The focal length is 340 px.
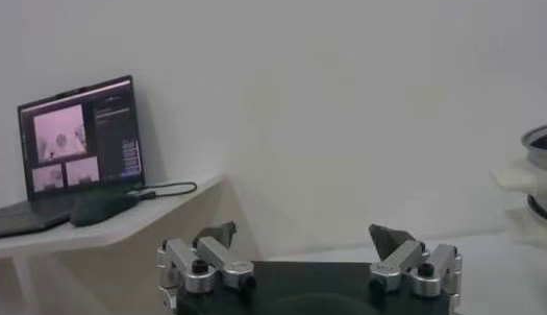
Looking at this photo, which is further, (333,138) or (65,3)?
(65,3)

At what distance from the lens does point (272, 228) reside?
78.4 centimetres

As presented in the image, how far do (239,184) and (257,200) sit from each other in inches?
2.26

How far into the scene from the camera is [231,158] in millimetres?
787

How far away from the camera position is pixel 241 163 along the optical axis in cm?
78.2

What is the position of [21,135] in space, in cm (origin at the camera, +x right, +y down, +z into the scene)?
(-67.3, -6.0, 93.9)

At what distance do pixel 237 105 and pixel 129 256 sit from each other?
19.50 inches

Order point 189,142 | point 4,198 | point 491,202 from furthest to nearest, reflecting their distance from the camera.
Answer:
point 4,198, point 189,142, point 491,202

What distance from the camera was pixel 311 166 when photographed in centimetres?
73.4

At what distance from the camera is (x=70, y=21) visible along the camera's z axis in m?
0.868

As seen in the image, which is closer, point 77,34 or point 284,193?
point 284,193

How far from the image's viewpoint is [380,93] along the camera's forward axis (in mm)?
669

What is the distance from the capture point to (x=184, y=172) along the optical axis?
82.8 centimetres

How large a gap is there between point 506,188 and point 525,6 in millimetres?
427

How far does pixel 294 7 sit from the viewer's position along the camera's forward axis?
2.282 feet

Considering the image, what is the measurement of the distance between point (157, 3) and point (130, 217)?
510mm

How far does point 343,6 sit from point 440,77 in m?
0.235

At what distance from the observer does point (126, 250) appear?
3.003ft

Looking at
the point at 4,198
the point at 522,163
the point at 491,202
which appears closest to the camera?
the point at 522,163

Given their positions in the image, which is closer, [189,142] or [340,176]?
[340,176]

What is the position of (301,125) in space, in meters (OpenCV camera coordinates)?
(0.061, -0.068, 0.727)

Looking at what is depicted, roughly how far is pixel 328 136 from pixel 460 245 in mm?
320

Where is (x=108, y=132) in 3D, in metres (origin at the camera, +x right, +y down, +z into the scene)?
(-0.395, -0.059, 0.839)
